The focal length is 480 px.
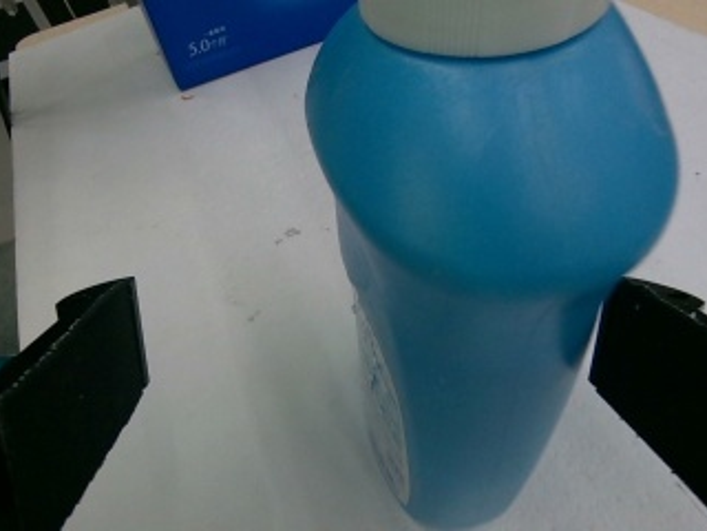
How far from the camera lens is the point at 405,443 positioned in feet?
0.400

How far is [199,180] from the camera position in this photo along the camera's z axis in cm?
32.2

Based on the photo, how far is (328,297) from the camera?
0.253 metres

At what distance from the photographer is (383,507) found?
0.188 m

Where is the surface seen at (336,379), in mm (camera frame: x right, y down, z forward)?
(-8, 53, 223)

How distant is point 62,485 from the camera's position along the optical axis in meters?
0.065

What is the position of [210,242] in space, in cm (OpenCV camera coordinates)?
(-8.6, -1.4, 28.5)

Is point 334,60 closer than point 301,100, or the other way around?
point 334,60

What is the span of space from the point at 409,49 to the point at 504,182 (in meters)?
0.021

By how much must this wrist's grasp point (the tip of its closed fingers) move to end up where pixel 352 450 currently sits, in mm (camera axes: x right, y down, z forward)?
(0, 71, 90)

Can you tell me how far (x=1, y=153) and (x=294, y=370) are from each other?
1.910 meters

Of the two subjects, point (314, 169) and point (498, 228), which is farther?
point (314, 169)

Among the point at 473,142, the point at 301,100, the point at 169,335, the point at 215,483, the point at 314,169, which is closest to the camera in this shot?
the point at 473,142

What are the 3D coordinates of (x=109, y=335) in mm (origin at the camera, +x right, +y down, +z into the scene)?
(-43, 12, 81)

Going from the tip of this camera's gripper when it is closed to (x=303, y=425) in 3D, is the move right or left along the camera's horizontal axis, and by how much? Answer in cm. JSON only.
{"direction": "left", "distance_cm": 2.2}

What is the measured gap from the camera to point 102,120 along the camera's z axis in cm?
38.1

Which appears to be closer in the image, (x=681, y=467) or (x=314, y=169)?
(x=681, y=467)

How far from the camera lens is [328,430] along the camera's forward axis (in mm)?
209

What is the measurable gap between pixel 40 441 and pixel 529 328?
2.84 inches

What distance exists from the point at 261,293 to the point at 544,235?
0.210m

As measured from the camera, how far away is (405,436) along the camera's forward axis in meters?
0.118

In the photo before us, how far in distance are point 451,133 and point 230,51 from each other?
1.256ft

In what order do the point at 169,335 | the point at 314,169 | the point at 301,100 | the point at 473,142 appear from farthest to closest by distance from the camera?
the point at 301,100
the point at 314,169
the point at 169,335
the point at 473,142

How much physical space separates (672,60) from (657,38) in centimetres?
3.2

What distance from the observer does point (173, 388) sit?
227 millimetres

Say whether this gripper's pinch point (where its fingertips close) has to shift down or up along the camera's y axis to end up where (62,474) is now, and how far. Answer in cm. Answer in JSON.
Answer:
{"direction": "down", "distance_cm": 2.4}

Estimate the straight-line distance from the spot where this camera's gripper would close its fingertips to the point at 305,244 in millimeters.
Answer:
167
